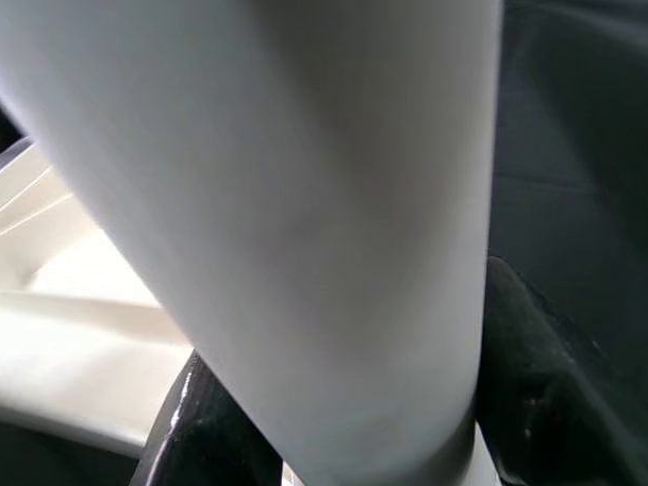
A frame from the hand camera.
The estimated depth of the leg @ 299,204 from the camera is 0.05 meters.
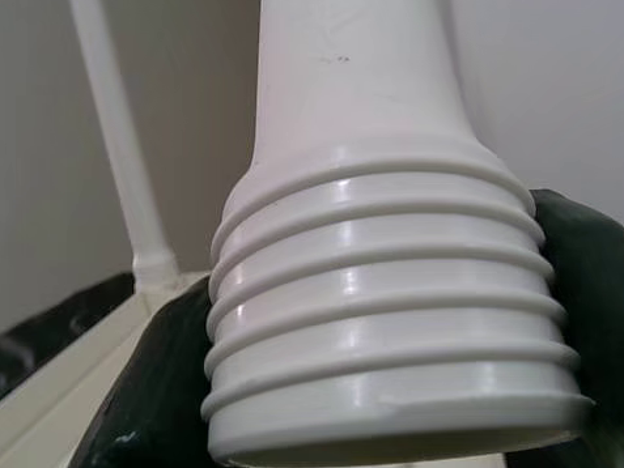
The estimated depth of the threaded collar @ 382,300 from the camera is 0.06 meters.
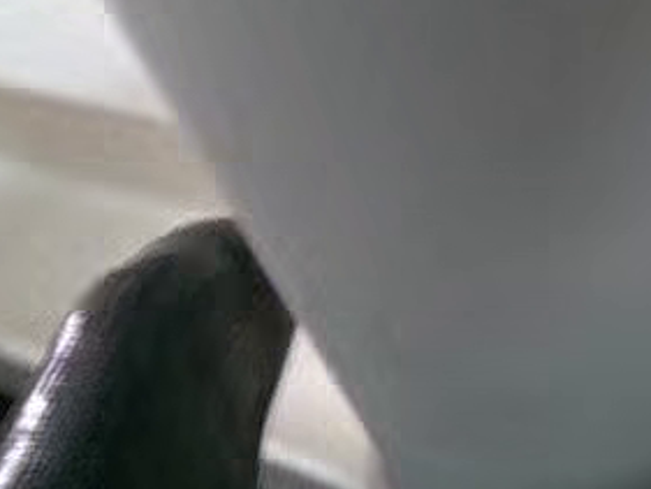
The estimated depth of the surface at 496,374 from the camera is 0.06 meters.
